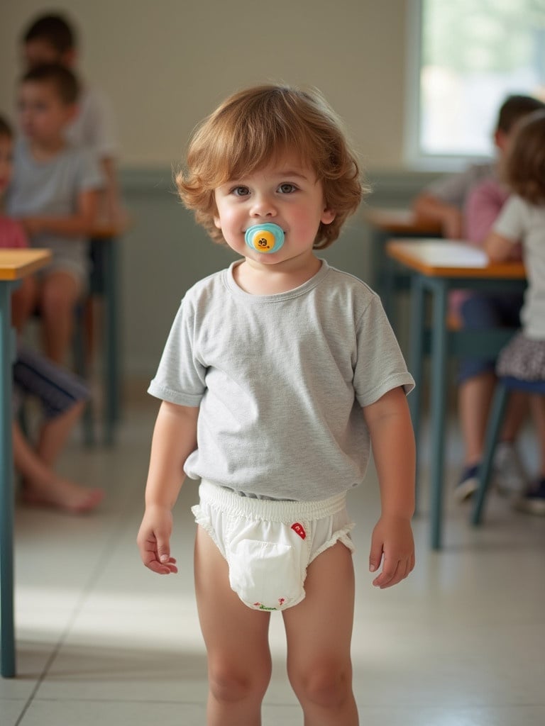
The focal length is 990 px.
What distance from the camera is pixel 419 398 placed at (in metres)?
2.68

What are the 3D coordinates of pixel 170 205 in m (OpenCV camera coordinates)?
(-0.46, -0.71, 4.44)

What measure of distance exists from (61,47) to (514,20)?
2.04 meters

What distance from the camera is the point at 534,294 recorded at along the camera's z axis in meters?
2.38

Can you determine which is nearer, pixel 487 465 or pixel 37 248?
pixel 487 465

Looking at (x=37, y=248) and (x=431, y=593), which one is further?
(x=37, y=248)

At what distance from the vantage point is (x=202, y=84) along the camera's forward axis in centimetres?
436

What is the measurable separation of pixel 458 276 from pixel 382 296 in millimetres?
1646

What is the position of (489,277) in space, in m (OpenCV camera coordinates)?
(0.52, -0.20, 2.37)

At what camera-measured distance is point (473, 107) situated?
4.47m

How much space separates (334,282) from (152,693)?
845 millimetres

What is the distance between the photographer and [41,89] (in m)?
3.16

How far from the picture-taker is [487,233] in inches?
114

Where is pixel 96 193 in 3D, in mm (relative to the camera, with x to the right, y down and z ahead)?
(-574, -551, 3236)

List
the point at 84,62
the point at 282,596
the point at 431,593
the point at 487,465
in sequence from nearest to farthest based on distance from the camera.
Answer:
the point at 282,596 < the point at 431,593 < the point at 487,465 < the point at 84,62

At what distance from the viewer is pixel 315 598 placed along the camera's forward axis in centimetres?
122

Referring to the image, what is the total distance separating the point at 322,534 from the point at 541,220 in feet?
4.55

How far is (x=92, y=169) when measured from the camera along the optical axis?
127 inches

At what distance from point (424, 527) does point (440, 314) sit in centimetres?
58

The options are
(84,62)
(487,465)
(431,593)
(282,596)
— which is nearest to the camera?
(282,596)

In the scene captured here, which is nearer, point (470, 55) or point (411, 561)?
point (411, 561)

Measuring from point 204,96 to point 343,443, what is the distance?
134 inches

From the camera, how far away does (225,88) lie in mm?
4367
